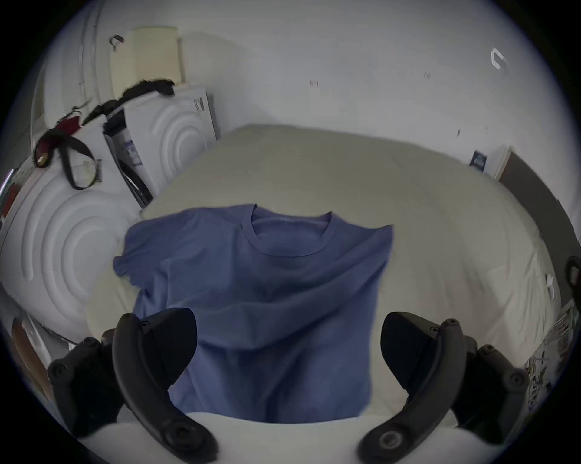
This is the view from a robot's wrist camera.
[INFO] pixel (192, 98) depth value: 56 cm
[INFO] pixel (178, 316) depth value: 6 cm
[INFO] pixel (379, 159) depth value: 53 cm
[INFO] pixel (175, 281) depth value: 24 cm
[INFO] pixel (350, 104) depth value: 73 cm
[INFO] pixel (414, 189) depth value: 40 cm
